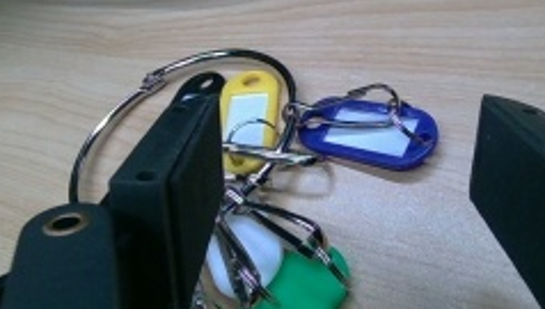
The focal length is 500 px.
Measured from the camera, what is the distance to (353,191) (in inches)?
5.92

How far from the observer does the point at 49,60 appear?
25.6 cm

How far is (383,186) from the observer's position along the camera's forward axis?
0.484 ft

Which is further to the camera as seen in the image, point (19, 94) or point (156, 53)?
point (19, 94)

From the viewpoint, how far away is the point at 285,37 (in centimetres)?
20.2

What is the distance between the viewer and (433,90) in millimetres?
161

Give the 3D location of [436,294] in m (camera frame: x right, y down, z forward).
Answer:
(0.041, 0.035, 0.125)

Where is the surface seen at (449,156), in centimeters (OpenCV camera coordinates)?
(5.3, 0.1, 14.5)

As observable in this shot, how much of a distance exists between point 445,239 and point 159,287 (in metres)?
0.08

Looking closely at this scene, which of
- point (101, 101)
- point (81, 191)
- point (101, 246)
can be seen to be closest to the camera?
point (101, 246)

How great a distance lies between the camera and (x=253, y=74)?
0.624ft

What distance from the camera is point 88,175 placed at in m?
0.20

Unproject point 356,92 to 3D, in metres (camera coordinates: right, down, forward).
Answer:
(0.026, -0.019, 0.152)

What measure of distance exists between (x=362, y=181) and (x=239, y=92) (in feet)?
0.20

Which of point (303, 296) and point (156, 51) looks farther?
point (156, 51)

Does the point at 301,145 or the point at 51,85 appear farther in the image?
the point at 51,85

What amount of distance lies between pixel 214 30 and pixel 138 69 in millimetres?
38

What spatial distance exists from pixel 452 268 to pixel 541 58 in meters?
0.08

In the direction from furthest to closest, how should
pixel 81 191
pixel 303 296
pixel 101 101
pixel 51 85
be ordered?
pixel 51 85, pixel 101 101, pixel 81 191, pixel 303 296

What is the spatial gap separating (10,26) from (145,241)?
272 mm

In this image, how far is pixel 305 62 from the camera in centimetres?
19.0

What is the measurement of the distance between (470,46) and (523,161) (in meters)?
0.10

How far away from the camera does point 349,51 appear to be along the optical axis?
18.5 centimetres
